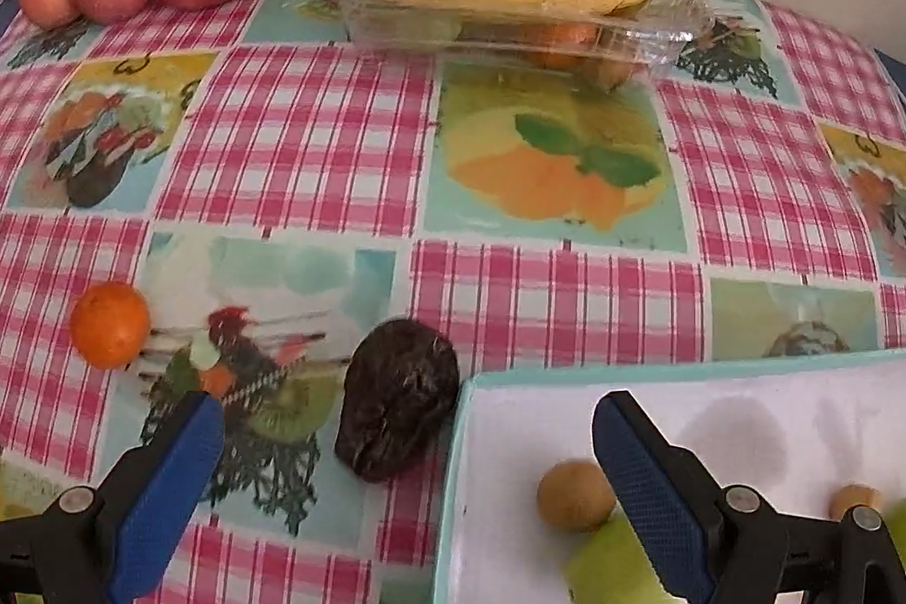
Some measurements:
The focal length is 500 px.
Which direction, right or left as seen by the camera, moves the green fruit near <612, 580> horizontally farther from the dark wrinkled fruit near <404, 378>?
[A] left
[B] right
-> [B] right
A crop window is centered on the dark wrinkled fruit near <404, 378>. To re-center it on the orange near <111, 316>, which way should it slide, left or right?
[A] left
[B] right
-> [A] left
